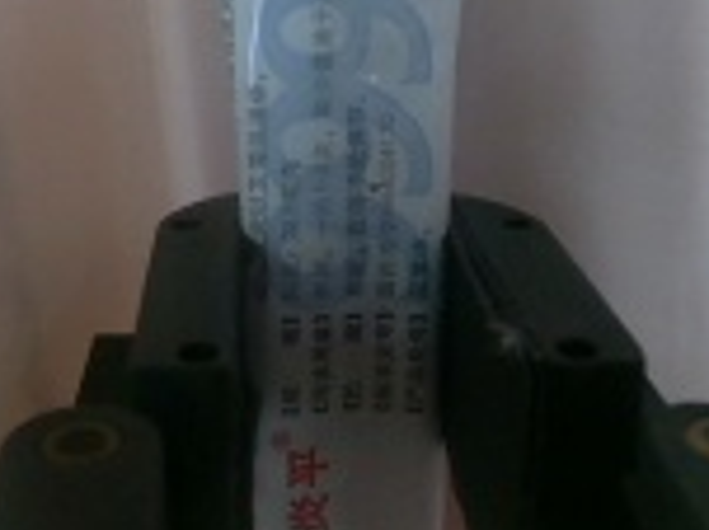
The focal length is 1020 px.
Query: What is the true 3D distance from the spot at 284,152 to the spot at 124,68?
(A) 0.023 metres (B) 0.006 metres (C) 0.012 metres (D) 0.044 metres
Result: (D) 0.044 metres
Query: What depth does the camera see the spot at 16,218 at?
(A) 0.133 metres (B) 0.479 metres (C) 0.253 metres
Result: (A) 0.133 metres
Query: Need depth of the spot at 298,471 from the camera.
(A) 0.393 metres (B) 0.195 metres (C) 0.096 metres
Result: (C) 0.096 metres
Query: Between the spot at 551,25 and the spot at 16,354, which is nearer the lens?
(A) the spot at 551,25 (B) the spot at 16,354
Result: (A) the spot at 551,25
